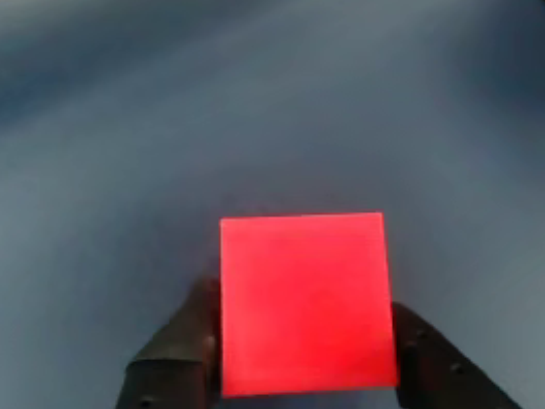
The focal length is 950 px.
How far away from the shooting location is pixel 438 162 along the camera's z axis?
0.20 meters

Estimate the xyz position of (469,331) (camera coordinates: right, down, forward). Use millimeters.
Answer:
(40, 26, 188)

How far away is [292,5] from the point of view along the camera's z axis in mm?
213

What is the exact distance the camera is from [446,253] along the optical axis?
0.638 feet

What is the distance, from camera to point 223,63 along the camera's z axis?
20.3 centimetres

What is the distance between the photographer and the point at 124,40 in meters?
0.20

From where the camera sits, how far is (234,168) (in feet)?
0.63

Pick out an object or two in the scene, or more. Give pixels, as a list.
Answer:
- red cube (304, 302)

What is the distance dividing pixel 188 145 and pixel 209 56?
0.02 meters

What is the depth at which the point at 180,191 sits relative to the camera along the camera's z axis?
18.8 cm

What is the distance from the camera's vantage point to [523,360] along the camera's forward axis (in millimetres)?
188

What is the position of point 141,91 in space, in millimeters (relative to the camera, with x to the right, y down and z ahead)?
(-28, -23, 196)
